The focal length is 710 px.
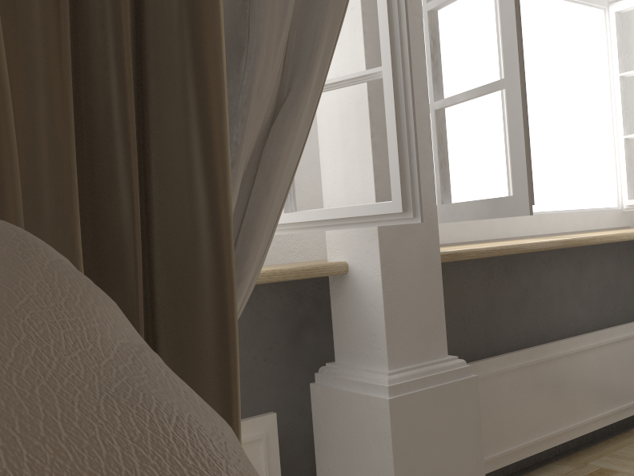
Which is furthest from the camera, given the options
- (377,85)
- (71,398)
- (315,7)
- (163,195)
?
(377,85)

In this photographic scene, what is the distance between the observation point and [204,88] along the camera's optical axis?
33.6 inches

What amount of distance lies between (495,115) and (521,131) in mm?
1093

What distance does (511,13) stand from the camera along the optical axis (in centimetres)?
166

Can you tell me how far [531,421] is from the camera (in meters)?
2.34

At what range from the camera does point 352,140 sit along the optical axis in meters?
1.69

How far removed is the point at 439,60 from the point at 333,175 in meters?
0.50

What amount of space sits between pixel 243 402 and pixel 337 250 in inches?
18.2

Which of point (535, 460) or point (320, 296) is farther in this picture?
point (535, 460)

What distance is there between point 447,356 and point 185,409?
5.23ft

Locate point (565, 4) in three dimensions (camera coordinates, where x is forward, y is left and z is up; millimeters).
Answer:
(3004, -1054, 989)

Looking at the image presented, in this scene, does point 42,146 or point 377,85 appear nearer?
point 42,146

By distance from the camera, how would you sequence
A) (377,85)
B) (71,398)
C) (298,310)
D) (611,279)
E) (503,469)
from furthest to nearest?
(611,279), (503,469), (298,310), (377,85), (71,398)

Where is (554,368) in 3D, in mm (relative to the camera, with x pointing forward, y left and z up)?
(2427, -817, -448)

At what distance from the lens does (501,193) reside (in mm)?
2705

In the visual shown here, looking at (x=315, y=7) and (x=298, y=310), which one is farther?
(x=298, y=310)

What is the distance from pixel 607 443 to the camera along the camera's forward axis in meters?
2.68

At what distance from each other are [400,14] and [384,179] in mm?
377

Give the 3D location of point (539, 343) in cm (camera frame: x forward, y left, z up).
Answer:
(256, -81, -38)

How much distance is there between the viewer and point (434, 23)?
1965mm

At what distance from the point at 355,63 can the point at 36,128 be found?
100 cm

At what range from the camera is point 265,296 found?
6.16 ft

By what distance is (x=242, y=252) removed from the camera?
1.01 meters
